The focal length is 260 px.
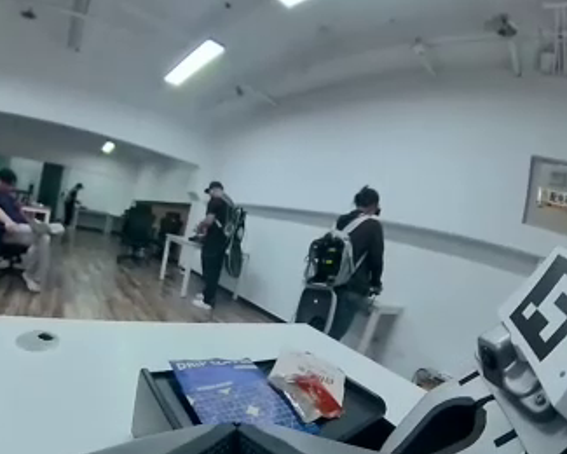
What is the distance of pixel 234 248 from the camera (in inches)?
117.31

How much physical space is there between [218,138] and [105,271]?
303.6 centimetres

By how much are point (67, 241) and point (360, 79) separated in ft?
17.856

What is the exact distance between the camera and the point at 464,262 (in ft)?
6.717

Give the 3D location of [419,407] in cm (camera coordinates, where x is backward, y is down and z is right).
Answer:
(-16.8, 13.1, 11.3)

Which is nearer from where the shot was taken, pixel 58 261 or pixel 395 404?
pixel 395 404

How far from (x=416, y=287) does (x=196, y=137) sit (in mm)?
4177

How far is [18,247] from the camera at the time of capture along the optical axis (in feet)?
5.666

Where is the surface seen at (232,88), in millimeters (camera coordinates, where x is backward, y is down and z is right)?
(-3892, -2113, -685)

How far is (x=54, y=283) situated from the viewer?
2.119 metres

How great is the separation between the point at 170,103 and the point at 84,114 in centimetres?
138.6

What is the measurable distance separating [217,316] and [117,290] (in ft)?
3.977

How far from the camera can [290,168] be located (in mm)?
3508

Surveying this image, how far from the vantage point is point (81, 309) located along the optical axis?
1.800 m

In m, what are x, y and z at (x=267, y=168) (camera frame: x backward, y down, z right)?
(-3.785, -0.822, -0.207)

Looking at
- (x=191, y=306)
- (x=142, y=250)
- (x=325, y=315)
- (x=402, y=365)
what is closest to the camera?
(x=325, y=315)

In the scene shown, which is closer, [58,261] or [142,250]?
[58,261]

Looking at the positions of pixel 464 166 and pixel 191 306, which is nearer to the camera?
pixel 464 166

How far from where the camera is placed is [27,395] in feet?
0.526

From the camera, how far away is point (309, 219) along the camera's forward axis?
320.0 centimetres

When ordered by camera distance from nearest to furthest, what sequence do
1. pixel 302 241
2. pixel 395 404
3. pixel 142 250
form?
pixel 395 404, pixel 302 241, pixel 142 250

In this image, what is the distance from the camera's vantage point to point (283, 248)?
3.353 metres

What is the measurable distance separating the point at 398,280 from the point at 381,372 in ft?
6.578
